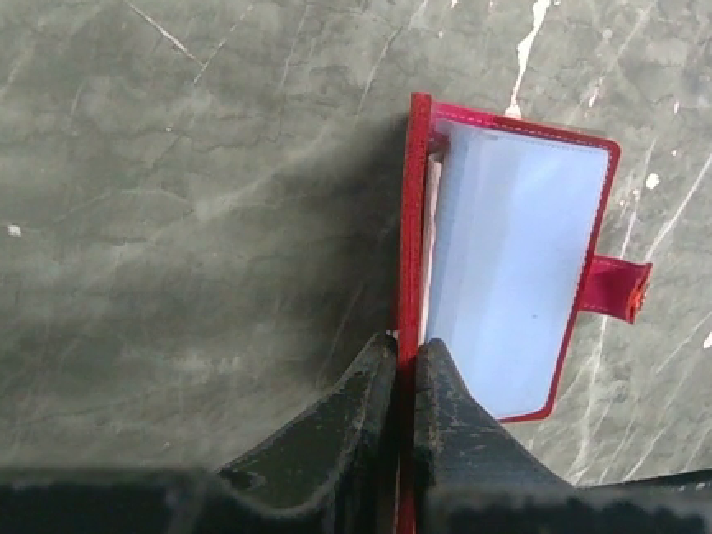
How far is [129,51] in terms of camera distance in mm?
154

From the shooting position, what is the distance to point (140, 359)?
17.6 cm

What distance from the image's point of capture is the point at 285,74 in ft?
0.57

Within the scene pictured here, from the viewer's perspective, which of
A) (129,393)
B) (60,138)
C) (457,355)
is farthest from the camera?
(457,355)

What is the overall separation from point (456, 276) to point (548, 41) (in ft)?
0.26

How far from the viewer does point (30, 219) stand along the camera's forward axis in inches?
6.07

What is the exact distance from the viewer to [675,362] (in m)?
0.31

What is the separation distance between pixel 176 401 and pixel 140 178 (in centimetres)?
5.8

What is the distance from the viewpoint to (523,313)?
0.22 m

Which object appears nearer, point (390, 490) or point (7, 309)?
point (390, 490)

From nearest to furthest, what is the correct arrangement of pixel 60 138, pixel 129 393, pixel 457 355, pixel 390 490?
pixel 390 490 → pixel 60 138 → pixel 129 393 → pixel 457 355

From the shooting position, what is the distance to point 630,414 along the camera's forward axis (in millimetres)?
304

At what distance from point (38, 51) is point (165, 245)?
48mm

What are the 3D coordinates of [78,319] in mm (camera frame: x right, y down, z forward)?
(-61, 12, 165)

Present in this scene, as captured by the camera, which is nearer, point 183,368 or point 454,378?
point 454,378

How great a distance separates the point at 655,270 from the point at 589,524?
0.899 ft

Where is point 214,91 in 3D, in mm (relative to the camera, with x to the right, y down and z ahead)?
(-31, -40, 166)

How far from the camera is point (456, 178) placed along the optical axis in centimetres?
19.1

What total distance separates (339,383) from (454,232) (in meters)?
0.09

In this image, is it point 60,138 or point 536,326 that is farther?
point 536,326

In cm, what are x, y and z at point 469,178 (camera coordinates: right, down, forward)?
(3.2, -2.4, 19.3)

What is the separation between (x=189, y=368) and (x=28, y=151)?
0.06 m

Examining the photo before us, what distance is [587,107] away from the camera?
231 mm
